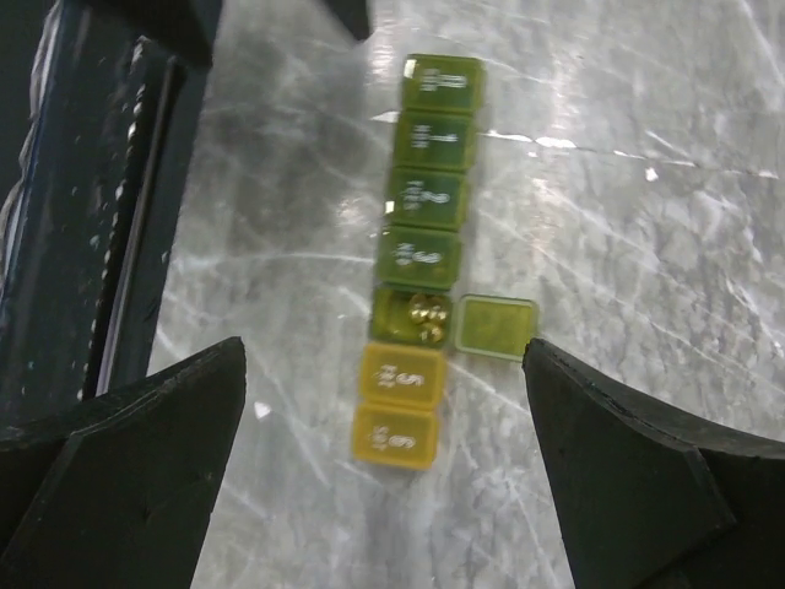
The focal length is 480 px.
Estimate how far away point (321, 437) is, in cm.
26.3
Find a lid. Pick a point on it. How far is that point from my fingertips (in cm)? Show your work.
Where the fingertips would meet: at (384, 352), depth ~ 14.9 cm
Lid: at (494, 325), depth ~ 22.5 cm
Ahead = object depth - fingertip depth = 22.5 - 14.9 = 7.6 cm
Right of the fingertips ~ 4.9 cm
Down from the fingertips ~ -0.3 cm
Distance = sqrt(ahead**2 + right**2 + down**2) = sqrt(7.6**2 + 4.9**2 + (-0.3)**2) = 9.0 cm
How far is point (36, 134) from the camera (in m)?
0.291
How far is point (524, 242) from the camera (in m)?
0.256
